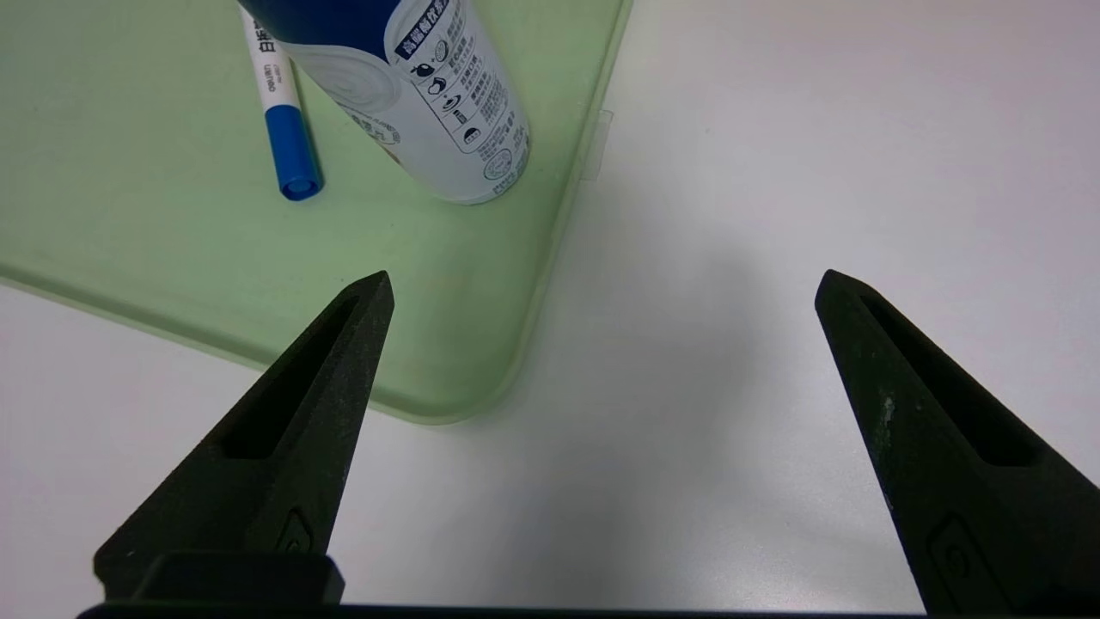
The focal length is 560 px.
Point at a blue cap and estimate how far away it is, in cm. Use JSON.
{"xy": [292, 149], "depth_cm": 23.2}
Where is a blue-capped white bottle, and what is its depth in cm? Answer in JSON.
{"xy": [399, 54], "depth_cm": 13.5}
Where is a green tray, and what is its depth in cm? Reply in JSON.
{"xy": [155, 235], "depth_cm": 25.4}
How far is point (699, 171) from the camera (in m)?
0.214
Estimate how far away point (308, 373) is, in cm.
9.3
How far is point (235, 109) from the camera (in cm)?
25.9
